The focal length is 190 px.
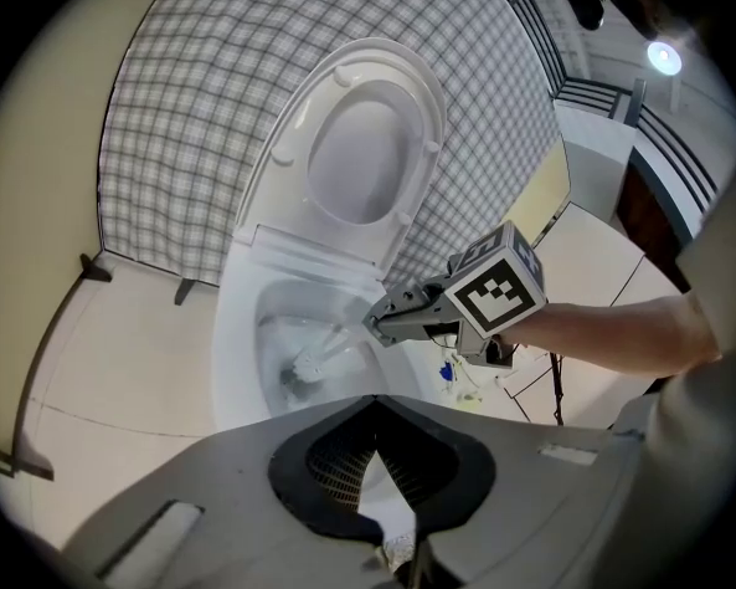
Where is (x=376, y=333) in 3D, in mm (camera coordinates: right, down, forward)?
(13, 57, 267)

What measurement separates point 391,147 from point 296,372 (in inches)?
24.59

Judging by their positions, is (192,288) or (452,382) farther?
(452,382)

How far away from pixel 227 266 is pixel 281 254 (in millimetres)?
107

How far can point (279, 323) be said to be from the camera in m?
0.397

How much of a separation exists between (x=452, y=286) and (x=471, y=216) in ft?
3.241

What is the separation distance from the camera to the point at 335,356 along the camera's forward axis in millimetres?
472

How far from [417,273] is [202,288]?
109.4cm

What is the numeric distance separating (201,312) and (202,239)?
29.4 centimetres

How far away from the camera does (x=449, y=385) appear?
99.5 centimetres

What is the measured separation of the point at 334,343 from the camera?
1.556ft

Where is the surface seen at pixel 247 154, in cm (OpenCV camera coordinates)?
(-35.7, -41.9, 42.4)

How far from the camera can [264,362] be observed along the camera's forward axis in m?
0.355

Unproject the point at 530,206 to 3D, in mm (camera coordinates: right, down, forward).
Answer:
(1169, -631, 1029)

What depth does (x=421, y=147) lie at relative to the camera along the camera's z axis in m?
0.356

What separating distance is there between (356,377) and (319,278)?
0.265 meters

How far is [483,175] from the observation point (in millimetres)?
751

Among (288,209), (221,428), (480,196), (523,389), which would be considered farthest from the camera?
(523,389)

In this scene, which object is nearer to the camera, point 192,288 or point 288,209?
point 288,209

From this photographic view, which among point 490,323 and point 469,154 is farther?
point 469,154

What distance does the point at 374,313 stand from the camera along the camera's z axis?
261 millimetres

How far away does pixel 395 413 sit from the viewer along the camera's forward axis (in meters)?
0.082

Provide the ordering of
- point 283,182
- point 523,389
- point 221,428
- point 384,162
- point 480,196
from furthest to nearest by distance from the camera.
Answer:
point 523,389 > point 480,196 > point 384,162 > point 283,182 > point 221,428
